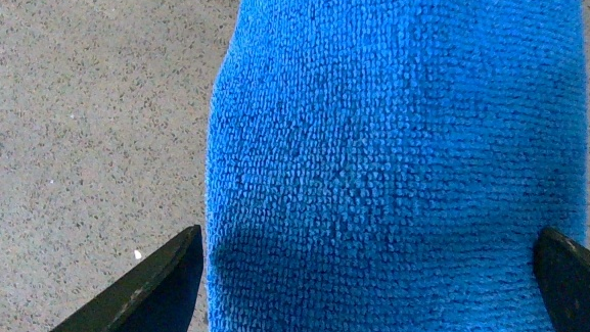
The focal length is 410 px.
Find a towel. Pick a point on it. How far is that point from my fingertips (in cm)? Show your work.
Where the fingertips would meet: at (362, 243), depth ≈ 10.2 cm
Towel: at (399, 141), depth ≈ 8.9 cm
Forward = object depth - fingertip depth = 8.9 - 10.2 = -1.3 cm
Right of the fingertips ≈ 0.7 cm
Down from the fingertips ≈ -2.5 cm
Straight-line distance = sqrt(forward^2 + right^2 + down^2) = sqrt((-1.3)^2 + 0.7^2 + (-2.5)^2) = 2.9 cm
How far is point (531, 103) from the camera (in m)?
0.100
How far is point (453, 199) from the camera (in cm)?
9.0
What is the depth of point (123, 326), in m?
0.067
